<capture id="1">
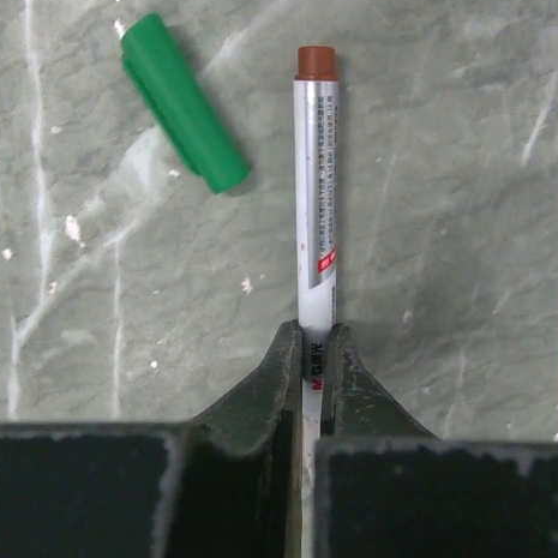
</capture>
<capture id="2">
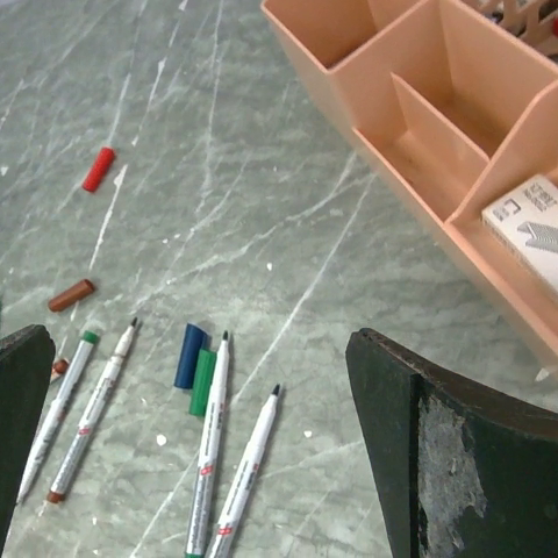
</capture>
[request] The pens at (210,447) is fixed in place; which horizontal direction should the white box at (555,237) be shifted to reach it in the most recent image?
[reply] left
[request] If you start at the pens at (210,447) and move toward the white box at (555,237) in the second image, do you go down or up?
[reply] up
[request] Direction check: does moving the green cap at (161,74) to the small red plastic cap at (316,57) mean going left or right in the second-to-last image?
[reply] right
